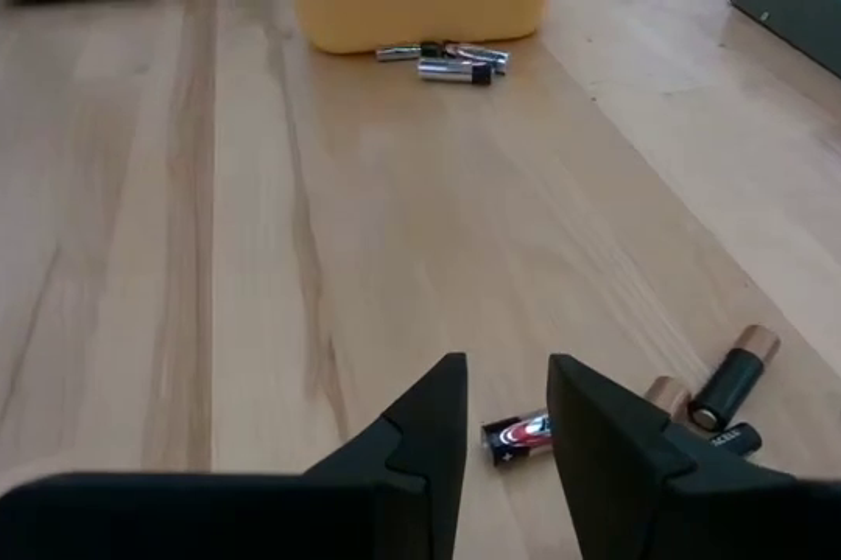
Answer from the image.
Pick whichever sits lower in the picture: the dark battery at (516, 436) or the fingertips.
the dark battery at (516, 436)

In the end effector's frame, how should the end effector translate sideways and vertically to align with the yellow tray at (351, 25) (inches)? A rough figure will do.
left: 3, then up: 4

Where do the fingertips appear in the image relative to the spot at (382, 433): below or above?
above

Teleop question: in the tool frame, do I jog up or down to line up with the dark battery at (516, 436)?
down

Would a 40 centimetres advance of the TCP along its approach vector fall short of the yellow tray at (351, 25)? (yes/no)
no

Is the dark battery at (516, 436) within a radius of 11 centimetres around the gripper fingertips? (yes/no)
yes

